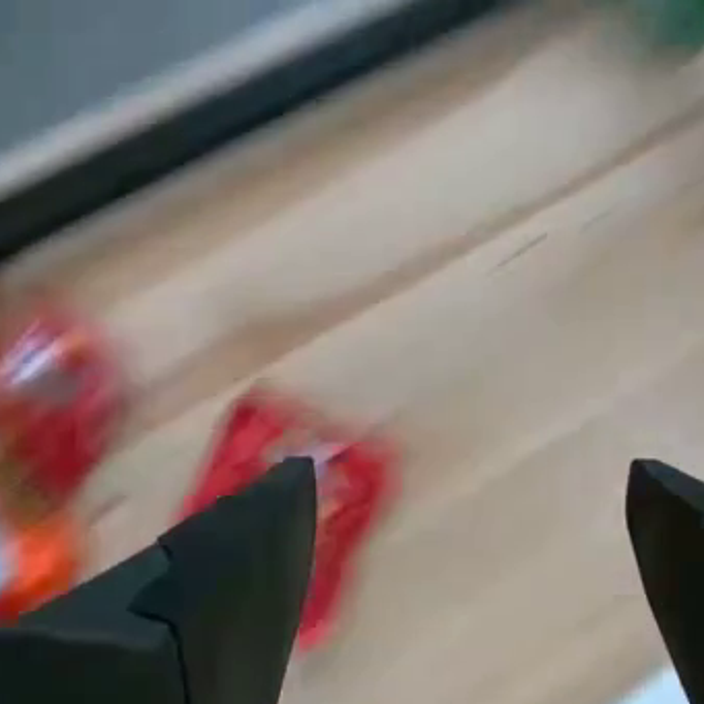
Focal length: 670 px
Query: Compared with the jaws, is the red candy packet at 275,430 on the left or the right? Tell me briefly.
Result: The answer is left.
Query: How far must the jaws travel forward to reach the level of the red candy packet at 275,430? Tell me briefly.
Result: 0.147 m forward.
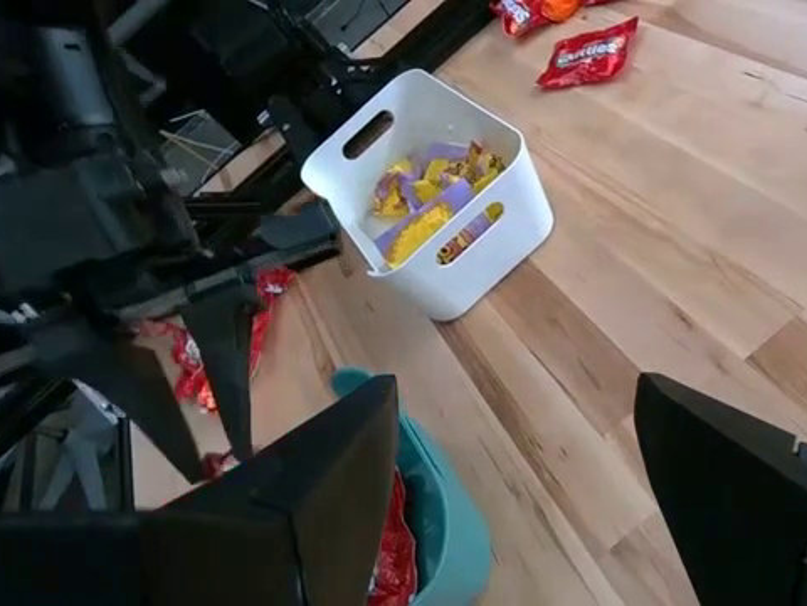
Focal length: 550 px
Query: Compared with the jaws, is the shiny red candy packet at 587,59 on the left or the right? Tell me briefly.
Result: The answer is right.
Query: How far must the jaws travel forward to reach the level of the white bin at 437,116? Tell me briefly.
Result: 0.407 m forward.
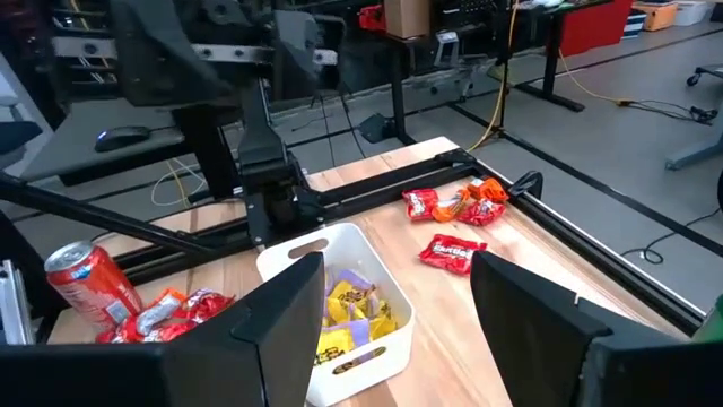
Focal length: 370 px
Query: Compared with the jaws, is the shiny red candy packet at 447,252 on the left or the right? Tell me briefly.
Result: The answer is right.
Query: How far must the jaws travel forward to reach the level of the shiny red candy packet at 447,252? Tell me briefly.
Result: 0.382 m forward.
